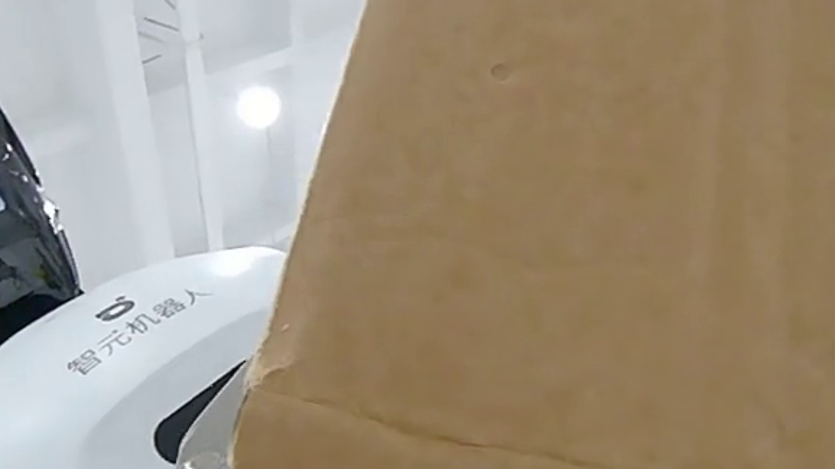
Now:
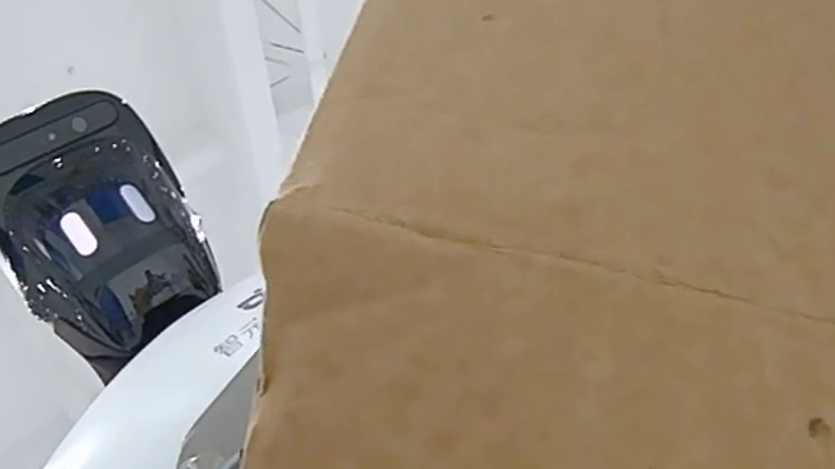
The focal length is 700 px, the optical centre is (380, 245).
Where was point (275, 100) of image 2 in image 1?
[147, 78]
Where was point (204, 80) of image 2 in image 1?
[69, 51]
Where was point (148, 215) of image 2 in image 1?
out of view
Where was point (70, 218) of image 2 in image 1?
out of view
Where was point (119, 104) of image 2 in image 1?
out of view
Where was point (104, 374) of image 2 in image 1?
out of view
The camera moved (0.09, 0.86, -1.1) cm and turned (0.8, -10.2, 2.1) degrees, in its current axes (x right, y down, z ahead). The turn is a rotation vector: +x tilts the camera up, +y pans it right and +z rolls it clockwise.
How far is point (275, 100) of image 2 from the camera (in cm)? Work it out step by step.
In image 1: (147, 78)
Lens distortion: small
Without the rotation = (147, 78) rotated by (-0.8, 10.2, -2.1) degrees = (274, 101)
Parallax in x = 274 - 275 = -1 px, too small to triangulate
Depth ~ 362.7 cm
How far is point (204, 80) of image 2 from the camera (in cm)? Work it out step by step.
In image 1: (69, 51)
Lens distortion: small
Without the rotation = (69, 51) rotated by (-0.8, 10.2, -2.1) degrees = (203, 81)
Parallax in x = 203 - 204 = -1 px, too small to triangulate
Depth ~ 355.1 cm
